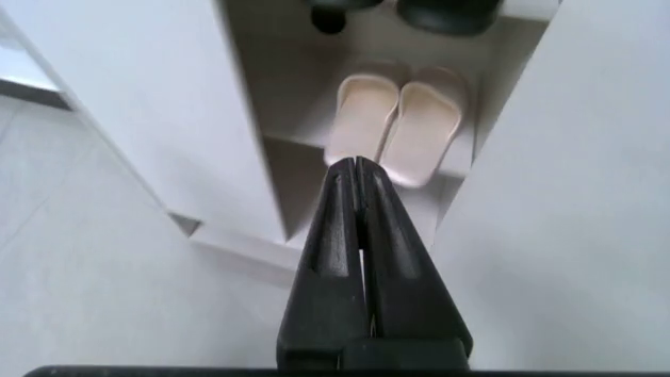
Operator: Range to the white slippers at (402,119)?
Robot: 52.6 cm.
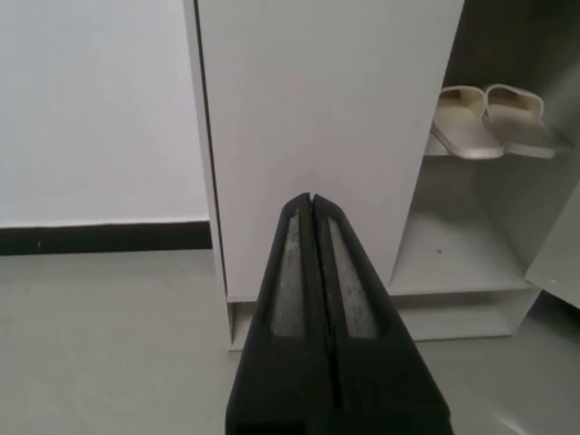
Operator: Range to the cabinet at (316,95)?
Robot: 48.7 cm.
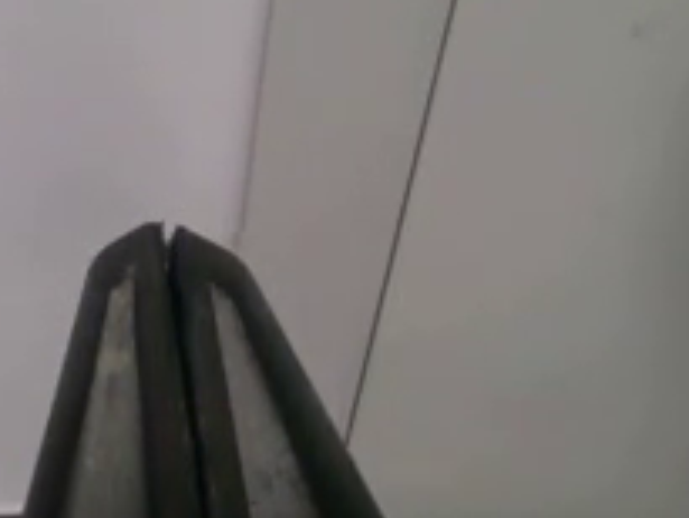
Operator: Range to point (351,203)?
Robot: 67.3 cm.
